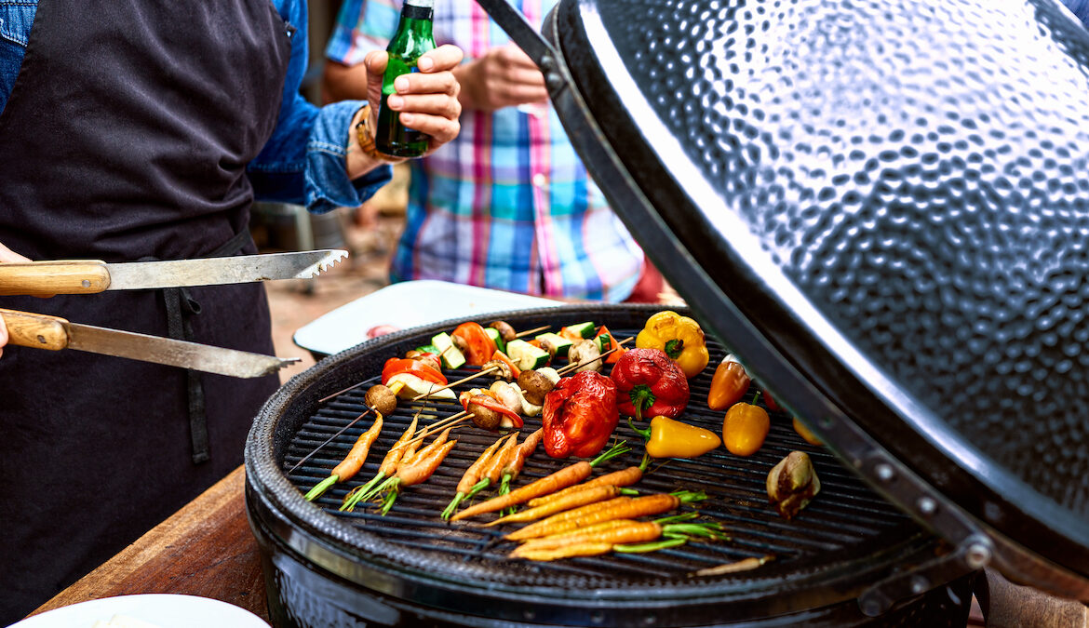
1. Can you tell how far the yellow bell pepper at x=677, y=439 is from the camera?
87.7 cm
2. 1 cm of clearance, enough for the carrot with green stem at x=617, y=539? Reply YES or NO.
NO
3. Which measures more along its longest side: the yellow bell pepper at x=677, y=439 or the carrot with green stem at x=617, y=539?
the carrot with green stem
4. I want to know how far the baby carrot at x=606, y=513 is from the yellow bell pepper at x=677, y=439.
12.9 cm
